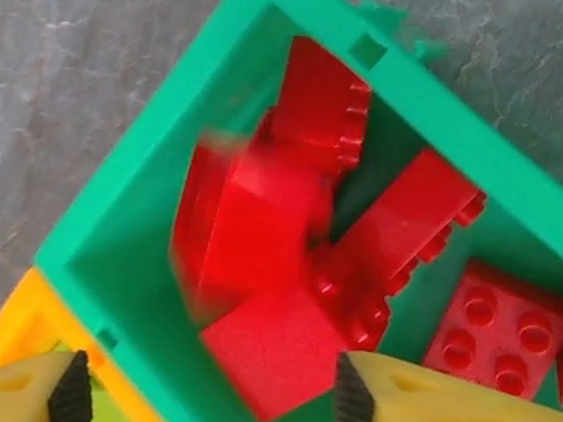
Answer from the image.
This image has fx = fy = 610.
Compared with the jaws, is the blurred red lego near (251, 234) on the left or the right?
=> right
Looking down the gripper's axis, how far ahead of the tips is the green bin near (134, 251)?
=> about 9.8 cm
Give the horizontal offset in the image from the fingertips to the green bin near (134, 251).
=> left by 2.5 cm
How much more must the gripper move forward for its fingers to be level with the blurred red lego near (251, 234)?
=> about 6.8 cm
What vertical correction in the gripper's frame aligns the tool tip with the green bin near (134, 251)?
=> down by 4.6 cm
